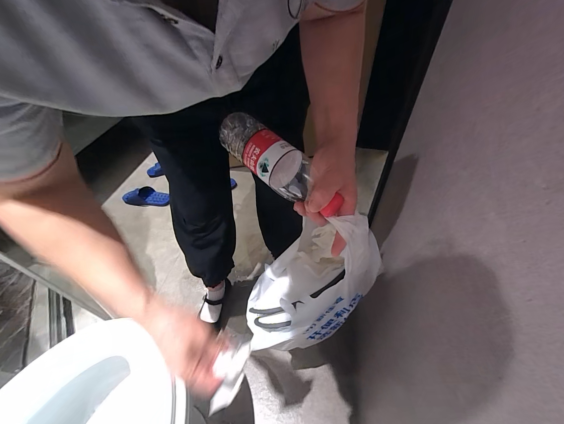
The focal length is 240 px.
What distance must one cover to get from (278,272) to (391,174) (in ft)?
1.272

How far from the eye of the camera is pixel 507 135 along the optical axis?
221mm

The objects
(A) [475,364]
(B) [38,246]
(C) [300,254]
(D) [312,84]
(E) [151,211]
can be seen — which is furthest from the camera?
(E) [151,211]

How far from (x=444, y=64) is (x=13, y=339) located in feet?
4.557

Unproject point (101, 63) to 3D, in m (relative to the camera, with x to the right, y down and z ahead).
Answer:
(-0.142, -0.117, 0.189)

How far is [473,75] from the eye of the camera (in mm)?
283

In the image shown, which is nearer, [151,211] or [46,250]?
[46,250]

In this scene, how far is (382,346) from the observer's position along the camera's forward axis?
50.1cm

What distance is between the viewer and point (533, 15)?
20.5 centimetres

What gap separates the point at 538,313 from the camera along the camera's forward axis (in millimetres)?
171

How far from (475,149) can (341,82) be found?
0.572 feet

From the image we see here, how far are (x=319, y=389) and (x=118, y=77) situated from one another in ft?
2.716

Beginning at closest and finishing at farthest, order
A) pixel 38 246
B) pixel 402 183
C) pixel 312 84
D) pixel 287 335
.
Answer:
pixel 38 246
pixel 312 84
pixel 287 335
pixel 402 183

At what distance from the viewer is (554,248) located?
163mm

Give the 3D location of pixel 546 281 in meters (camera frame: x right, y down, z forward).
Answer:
(0.184, 0.049, 0.167)

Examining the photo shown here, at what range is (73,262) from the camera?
261 mm

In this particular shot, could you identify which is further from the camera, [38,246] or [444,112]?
[444,112]

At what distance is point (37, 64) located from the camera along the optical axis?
163 mm

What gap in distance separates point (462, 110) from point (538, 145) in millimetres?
137

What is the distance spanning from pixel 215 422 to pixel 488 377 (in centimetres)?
71.8

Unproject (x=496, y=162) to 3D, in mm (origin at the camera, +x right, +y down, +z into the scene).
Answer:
(206, -48, 230)

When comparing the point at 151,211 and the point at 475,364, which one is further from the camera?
the point at 151,211

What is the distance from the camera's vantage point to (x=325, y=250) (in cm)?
46.4
